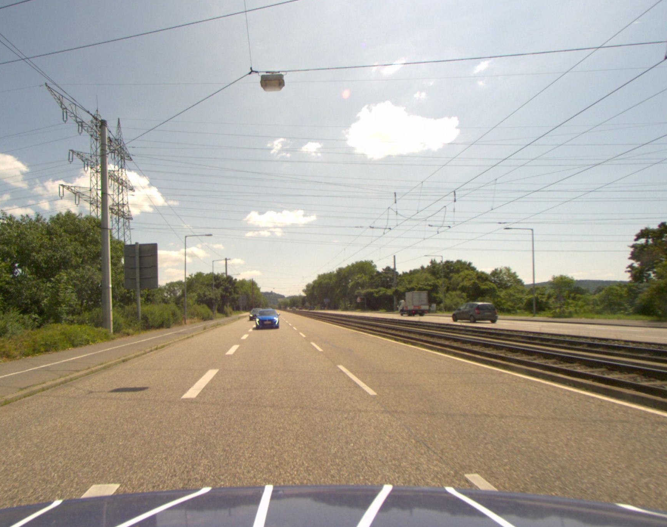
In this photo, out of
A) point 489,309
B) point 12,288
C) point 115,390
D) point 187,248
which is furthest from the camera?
point 187,248

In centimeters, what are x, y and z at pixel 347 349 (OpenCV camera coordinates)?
(40, 315, 1281)

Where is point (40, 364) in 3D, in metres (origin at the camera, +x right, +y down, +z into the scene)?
(-8.82, 2.98, 8.88)

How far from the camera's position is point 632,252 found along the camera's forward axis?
32.9 metres

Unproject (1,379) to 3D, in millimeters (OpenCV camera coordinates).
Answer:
(-7924, 2704, 6825)

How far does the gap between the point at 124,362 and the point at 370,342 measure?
958 centimetres

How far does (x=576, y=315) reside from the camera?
32.9m

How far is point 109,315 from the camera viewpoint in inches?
637

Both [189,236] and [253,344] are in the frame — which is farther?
[189,236]

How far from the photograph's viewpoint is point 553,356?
11216 mm

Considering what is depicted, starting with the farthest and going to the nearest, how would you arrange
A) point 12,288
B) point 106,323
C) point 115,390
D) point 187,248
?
point 187,248 → point 12,288 → point 106,323 → point 115,390

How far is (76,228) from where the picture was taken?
24.5 meters

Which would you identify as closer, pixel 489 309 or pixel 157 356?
pixel 157 356

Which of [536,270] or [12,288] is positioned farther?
[536,270]

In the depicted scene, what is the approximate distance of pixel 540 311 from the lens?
42.4 meters

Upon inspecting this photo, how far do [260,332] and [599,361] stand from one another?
17100mm

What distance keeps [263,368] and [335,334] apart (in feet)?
32.6

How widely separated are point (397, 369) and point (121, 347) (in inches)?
456

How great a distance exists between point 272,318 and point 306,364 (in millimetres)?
15262

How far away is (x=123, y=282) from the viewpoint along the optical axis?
25.5 meters

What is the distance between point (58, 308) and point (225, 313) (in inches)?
1853

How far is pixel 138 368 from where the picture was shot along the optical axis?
9296 millimetres

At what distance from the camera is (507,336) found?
17256mm
